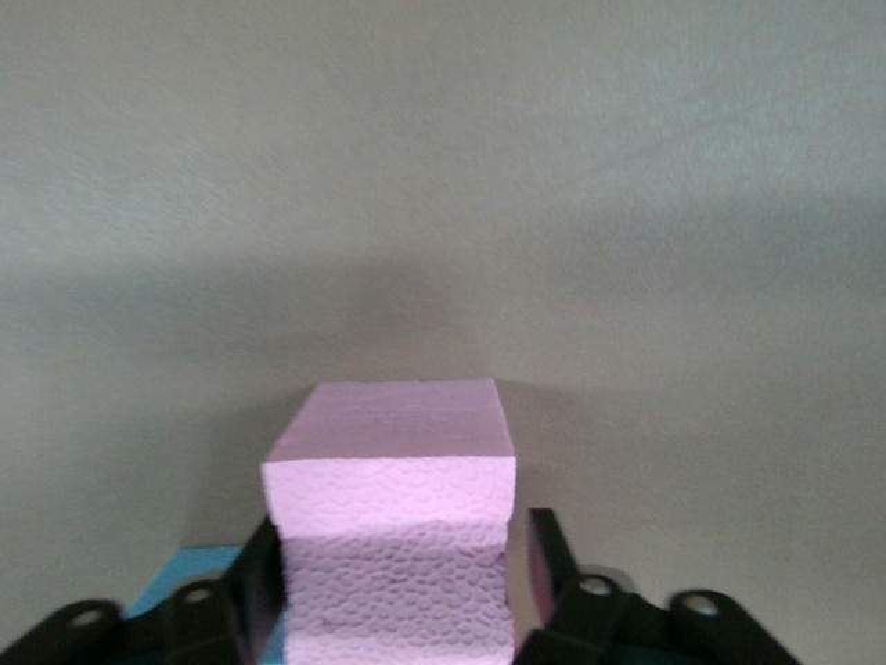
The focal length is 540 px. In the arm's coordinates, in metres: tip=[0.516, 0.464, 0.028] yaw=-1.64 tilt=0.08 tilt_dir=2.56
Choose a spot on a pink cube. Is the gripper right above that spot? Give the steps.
Pink cube: pixel (391, 480)
Spot straight below the gripper: (411, 529)
Offset right in the image ≈ 0.000 m
Offset up in the image ≈ 0.034 m
Image right, in the arm's axes = (cos(yaw), sin(yaw)) = (cos(-1.64), sin(-1.64)) = (-0.069, -0.998)
Image up, in the arm's axes = (-sin(yaw), cos(yaw)) = (0.998, -0.069)
Move = offset right * image right + offset up * image up = 0.000 * (-0.069, -0.998) + 0.034 * (0.998, -0.069) = (0.034, -0.002) m
New position = tip + move = (0.516, 0.464) + (0.034, -0.002) = (0.550, 0.462) m
Distance to move = sqrt(0.034^2 + (-0.002)^2) = 0.034 m
Lined up (within 0.02 m)? 0.034 >= 0.02, so no
